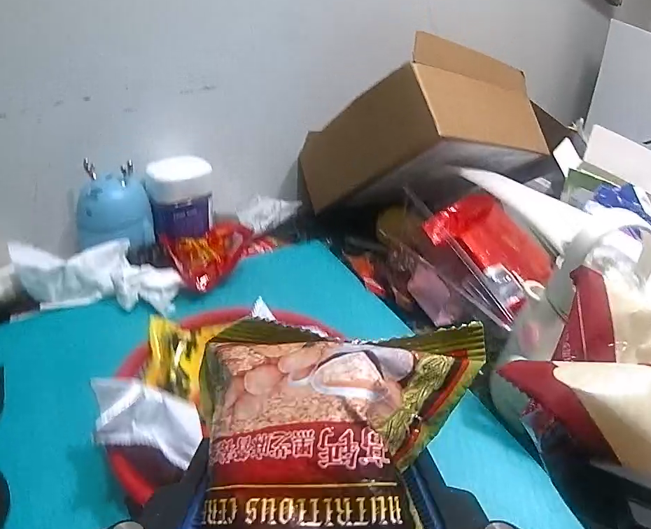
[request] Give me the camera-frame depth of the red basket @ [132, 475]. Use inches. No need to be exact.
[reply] 8 inches
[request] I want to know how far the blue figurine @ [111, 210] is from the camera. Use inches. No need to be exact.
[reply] 15 inches
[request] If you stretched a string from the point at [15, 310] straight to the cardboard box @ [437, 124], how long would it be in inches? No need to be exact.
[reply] 18 inches
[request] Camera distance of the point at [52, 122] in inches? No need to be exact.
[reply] 15 inches
